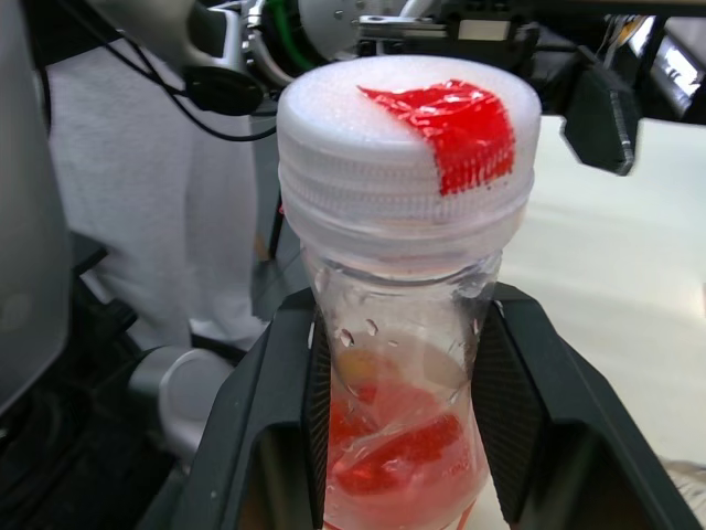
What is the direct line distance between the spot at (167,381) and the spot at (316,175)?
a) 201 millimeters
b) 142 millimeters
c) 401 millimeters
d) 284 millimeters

c

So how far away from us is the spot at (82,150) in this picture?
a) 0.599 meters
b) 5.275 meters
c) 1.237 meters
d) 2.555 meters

a

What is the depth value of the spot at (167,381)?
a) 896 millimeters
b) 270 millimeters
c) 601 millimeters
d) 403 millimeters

d

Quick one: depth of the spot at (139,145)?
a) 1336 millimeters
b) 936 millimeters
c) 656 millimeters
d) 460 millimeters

c

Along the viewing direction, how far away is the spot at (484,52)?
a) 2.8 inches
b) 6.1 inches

b

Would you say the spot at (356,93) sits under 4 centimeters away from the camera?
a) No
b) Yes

a

